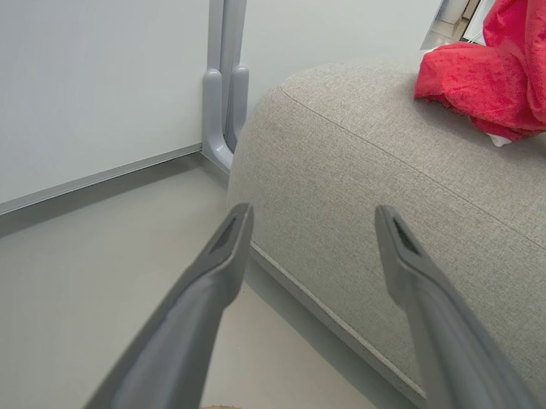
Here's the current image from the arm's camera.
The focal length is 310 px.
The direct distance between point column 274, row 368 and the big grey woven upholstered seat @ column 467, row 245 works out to 322 mm.
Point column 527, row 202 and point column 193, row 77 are 544 mm apart.
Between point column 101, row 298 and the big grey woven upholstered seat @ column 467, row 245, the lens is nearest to the big grey woven upholstered seat @ column 467, row 245.
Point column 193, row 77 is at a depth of 572 mm.
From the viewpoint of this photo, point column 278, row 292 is 530 mm away.
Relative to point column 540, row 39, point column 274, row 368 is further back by 214 mm.
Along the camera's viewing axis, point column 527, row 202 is 242 mm out.
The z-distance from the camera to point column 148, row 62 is 499 mm.
